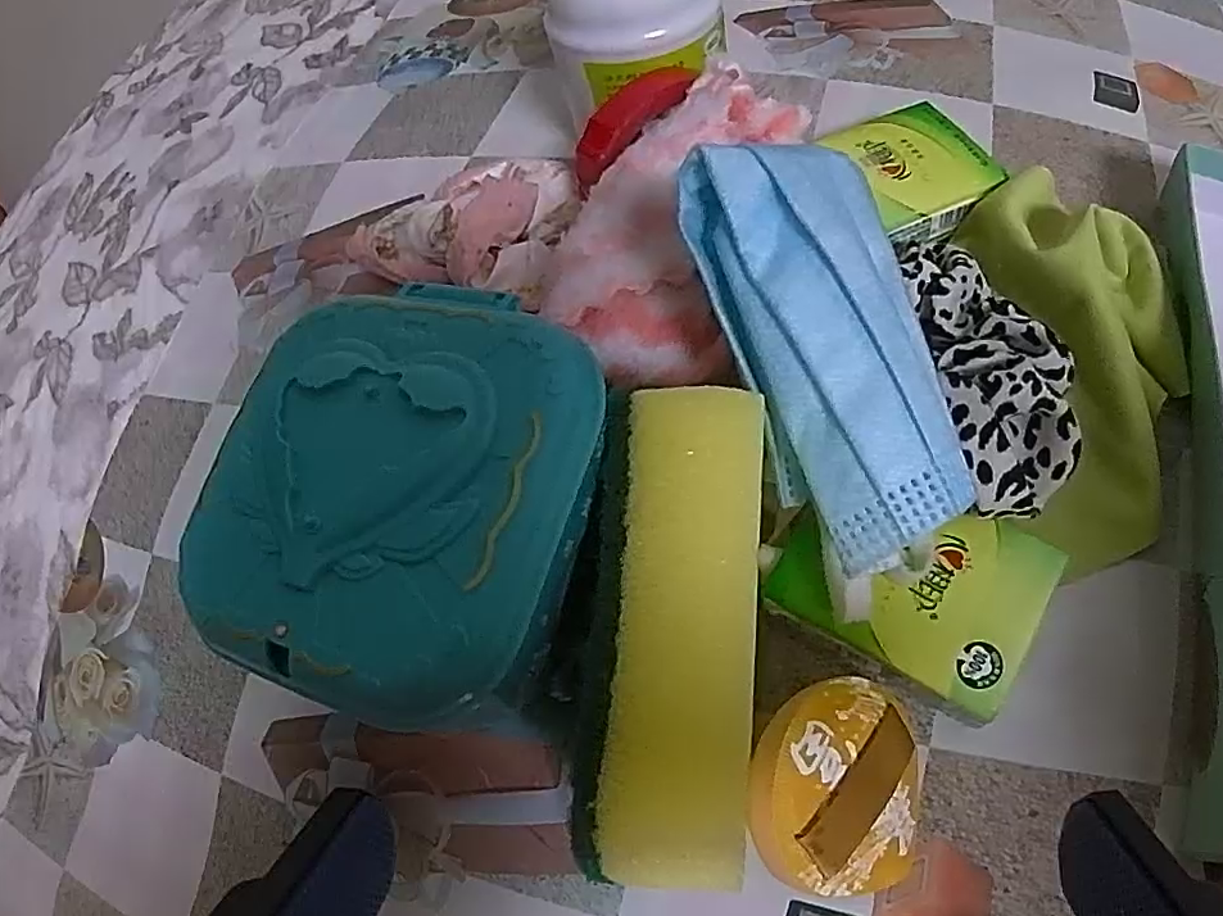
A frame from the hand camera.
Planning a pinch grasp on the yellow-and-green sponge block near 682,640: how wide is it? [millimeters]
In reality, the yellow-and-green sponge block near 682,640 is 30 millimeters wide.

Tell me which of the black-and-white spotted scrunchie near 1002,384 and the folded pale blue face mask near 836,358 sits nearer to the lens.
Of the black-and-white spotted scrunchie near 1002,384 and the folded pale blue face mask near 836,358, the shallower in depth is the folded pale blue face mask.

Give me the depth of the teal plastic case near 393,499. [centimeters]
The distance from the camera to the teal plastic case near 393,499 is 12.8 centimeters.

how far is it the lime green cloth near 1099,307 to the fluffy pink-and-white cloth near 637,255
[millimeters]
The Euclidean distance from the lime green cloth near 1099,307 to the fluffy pink-and-white cloth near 637,255 measures 126 millimeters.

